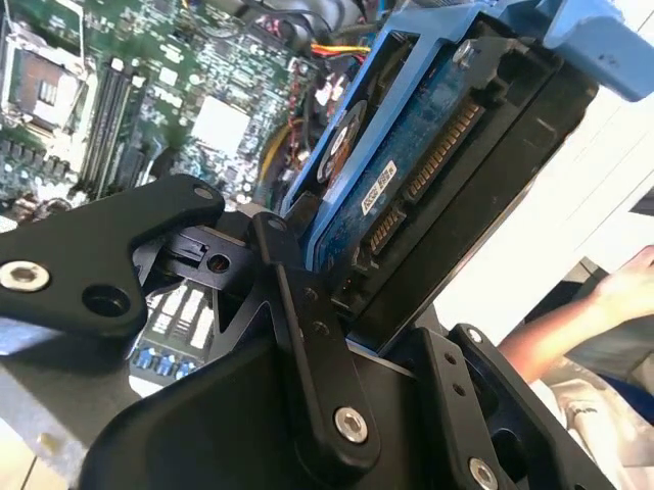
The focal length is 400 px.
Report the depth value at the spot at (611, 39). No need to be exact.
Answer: 0.07 meters
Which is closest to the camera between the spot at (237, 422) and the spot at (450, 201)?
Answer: the spot at (237, 422)
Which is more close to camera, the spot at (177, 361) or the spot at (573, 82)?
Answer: the spot at (573, 82)
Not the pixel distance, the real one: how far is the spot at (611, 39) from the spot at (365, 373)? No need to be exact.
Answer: 0.08 meters
